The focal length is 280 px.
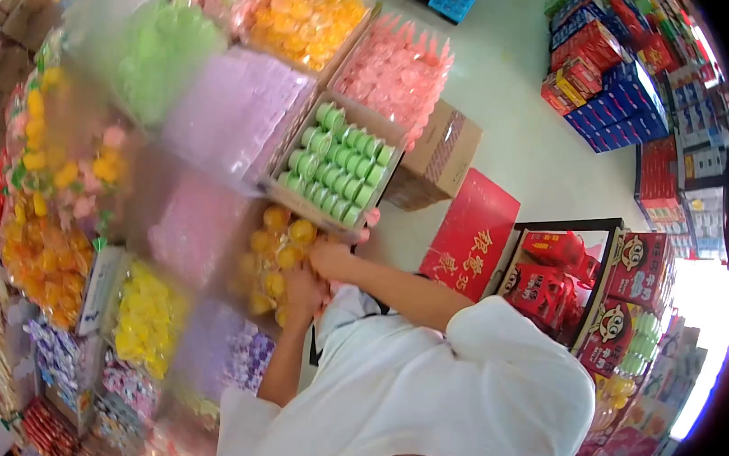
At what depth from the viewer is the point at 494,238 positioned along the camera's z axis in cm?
161.4

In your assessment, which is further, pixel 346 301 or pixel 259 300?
pixel 259 300

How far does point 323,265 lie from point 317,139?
0.327 metres

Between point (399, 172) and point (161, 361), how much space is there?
1014mm

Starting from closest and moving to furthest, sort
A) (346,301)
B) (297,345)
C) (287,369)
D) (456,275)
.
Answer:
(287,369), (297,345), (346,301), (456,275)

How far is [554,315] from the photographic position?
1149 millimetres

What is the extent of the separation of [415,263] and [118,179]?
1.349m

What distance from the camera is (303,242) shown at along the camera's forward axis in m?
0.687

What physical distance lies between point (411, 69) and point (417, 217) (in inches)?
33.31

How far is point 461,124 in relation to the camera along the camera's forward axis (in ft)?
3.008

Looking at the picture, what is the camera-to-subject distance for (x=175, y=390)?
57.0 cm

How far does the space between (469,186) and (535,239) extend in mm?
516

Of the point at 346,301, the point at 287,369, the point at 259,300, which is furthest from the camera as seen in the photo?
the point at 259,300

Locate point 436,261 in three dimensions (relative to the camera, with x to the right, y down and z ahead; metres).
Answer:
(0.405, 0.189, 1.514)

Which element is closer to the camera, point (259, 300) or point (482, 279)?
point (259, 300)

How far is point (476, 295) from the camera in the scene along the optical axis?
160.9 cm

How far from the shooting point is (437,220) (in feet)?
4.942

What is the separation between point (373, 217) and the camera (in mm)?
665

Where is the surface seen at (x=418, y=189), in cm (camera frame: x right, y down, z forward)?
(20.3, -14.1, 102.5)

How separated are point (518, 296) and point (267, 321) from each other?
4.095 ft

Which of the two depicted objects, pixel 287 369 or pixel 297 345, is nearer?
pixel 287 369

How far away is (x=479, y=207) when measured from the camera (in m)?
1.586

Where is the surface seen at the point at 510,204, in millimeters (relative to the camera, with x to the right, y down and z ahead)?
(971, -139, 1651)
